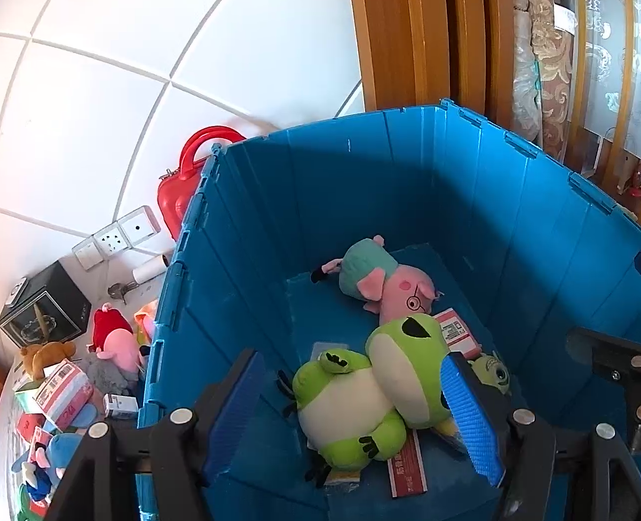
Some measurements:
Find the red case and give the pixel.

(186,186)

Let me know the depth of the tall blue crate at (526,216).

11.0 inches

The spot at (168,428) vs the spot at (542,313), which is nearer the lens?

The spot at (168,428)

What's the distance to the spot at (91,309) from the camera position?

26.4 inches

